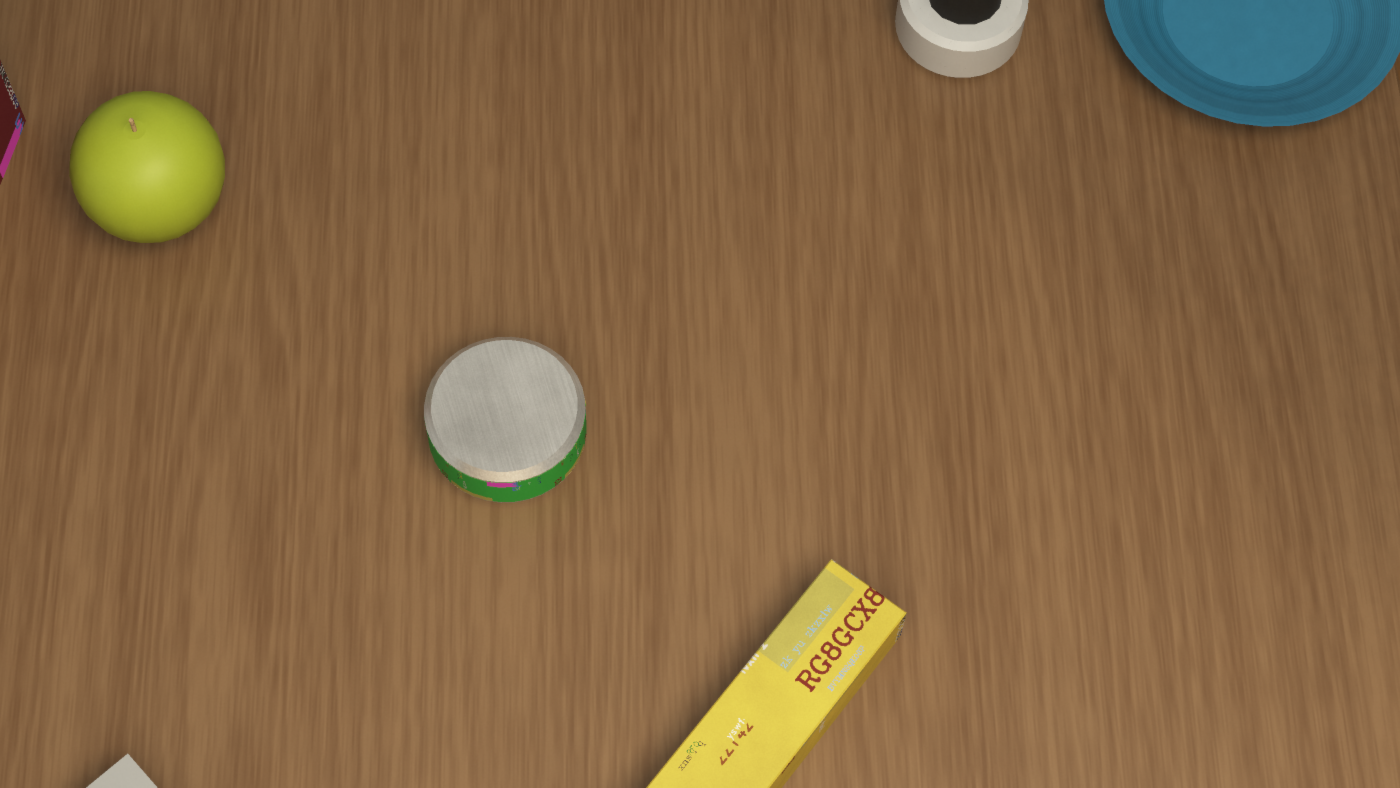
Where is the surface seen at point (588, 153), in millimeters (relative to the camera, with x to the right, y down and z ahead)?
(-64, -137, 1401)

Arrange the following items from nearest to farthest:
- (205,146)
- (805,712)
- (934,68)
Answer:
(805,712)
(205,146)
(934,68)

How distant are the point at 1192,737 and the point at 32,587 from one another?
1.982 feet

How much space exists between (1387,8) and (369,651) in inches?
27.33

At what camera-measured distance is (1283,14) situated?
1448mm

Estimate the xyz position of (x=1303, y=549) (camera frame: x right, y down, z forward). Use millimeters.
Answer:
(320, 82, 1304)

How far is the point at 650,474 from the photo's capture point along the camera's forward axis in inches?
51.77

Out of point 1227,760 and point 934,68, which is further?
point 934,68

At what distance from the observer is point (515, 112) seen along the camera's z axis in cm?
141.2

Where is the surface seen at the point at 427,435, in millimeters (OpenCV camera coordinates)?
(-144, 22, 1296)

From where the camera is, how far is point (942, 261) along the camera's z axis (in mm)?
1375

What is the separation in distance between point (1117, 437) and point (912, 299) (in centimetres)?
13.6

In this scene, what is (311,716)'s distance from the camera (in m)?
1.252

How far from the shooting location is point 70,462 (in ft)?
4.301

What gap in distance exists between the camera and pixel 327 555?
1.291 m

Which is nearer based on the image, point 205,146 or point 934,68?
point 205,146

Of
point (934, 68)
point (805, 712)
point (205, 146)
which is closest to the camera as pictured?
point (805, 712)

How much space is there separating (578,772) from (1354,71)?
60.5 centimetres

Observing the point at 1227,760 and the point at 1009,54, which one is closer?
the point at 1227,760

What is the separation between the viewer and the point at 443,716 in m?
1.254

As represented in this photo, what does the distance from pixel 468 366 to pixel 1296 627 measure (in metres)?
0.455

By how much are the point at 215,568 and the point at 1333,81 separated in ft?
2.259

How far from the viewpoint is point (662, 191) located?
4.565 ft
